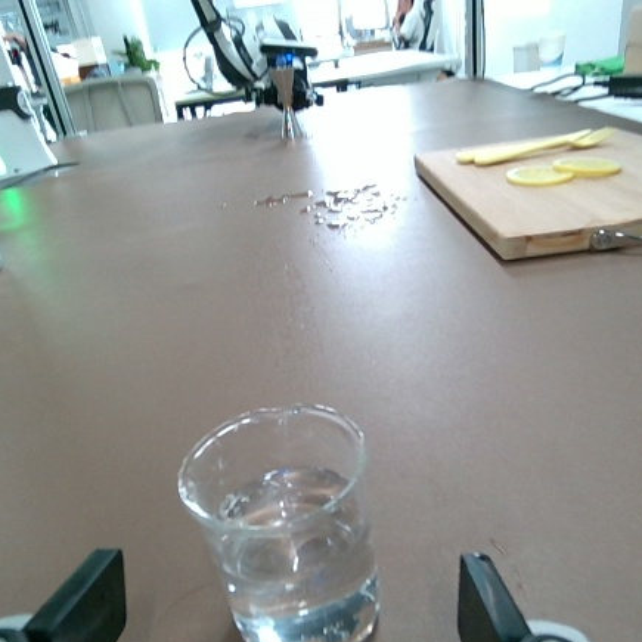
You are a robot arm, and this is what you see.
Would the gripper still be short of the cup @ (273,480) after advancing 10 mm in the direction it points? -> Yes
